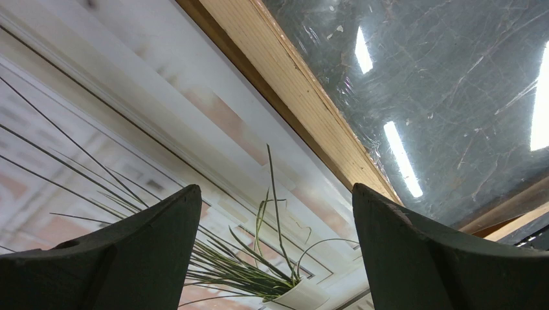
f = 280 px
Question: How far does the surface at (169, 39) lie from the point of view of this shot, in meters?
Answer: 0.121 m.

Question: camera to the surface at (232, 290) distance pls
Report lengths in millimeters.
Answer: Somewhere near 219 mm.

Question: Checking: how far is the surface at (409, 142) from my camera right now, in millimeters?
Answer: Around 180 mm.

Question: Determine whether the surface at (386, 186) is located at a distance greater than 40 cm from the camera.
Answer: No

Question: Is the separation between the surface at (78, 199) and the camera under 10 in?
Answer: Yes

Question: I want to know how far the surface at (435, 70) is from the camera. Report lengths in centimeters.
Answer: 15.7 cm or so.

